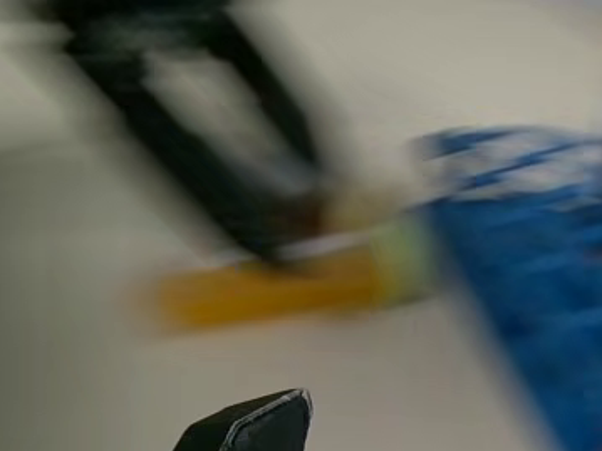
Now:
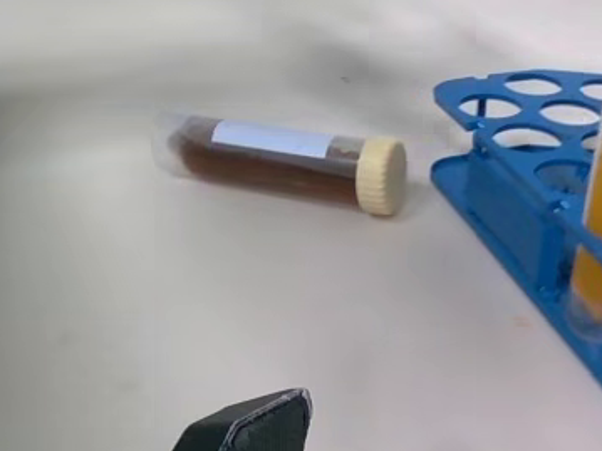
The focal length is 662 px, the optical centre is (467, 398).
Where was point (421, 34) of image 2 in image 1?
[417, 79]
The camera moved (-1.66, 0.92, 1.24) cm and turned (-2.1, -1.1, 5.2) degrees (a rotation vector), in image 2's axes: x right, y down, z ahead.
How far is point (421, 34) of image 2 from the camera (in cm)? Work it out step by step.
Same point in image 1: (417, 79)
Lens distortion: small
Corrected for the turn = (417, 79) rotated by (2.1, 1.1, -5.2) degrees = (399, 55)
Shift in x = 399 - 421 = -22 px
Pixels from centre = 399 - 467 = -68 px
Depth = (focal length · move right - pixels from centre · move ahead) / shift = (662 · (-1.66) - (-68) · 1.24) / (-22) = (-1098.92 - (-84.32)) / (-22) = -1014.6 / (-22) = 46.1 cm
